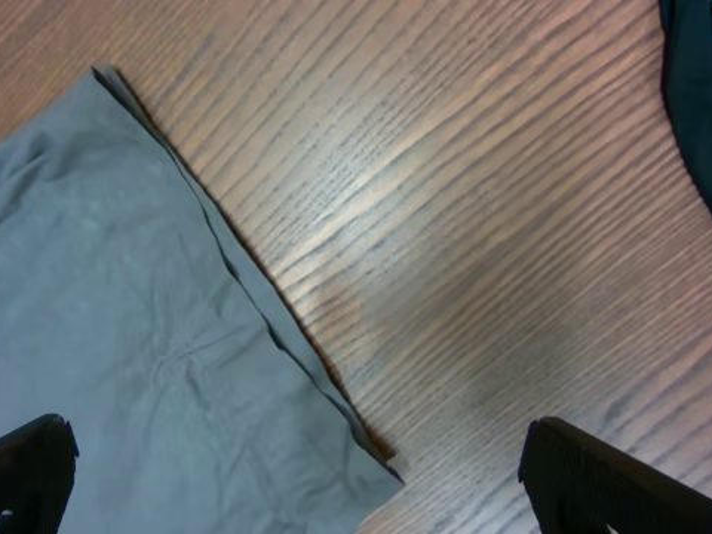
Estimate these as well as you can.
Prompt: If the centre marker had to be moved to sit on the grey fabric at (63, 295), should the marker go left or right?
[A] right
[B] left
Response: B

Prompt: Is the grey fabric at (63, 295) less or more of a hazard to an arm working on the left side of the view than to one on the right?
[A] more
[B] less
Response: A

